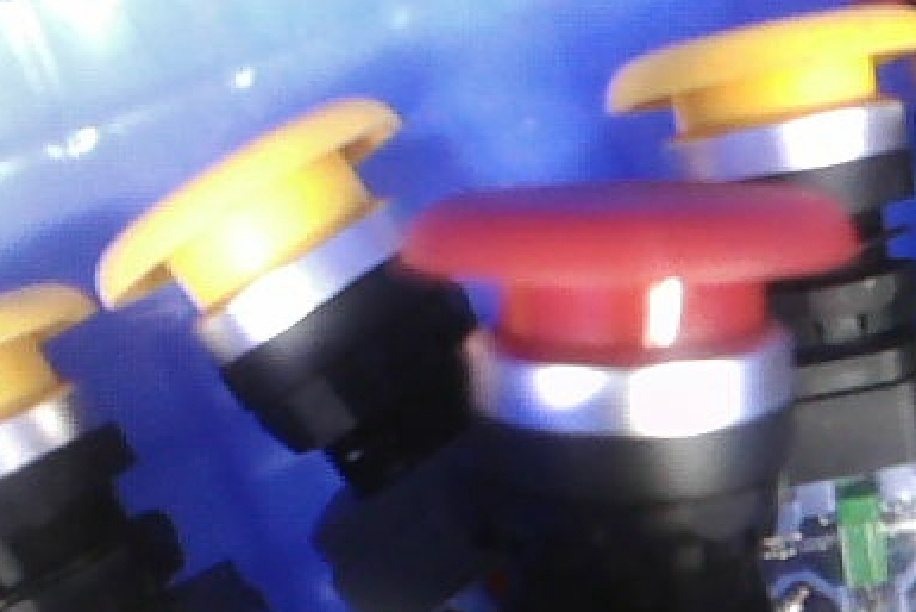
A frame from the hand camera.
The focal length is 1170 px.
**Question:** Judging by the image, how wide do you think the yellow button @ (289, 189) is? Round it. Reply in plain English.
**Answer:** Close to 1 cm.

**Question:** Is it the red button @ (617, 272) or the yellow button @ (289, 189) that's farther from the camera? Reply in plain English.
**Answer:** Probably the yellow button.

**Question:** Please estimate the real-world length of the yellow button @ (289, 189), taking its longest visible dimension. Round it. Reply in plain English.
**Answer:** About 4 cm, I think.

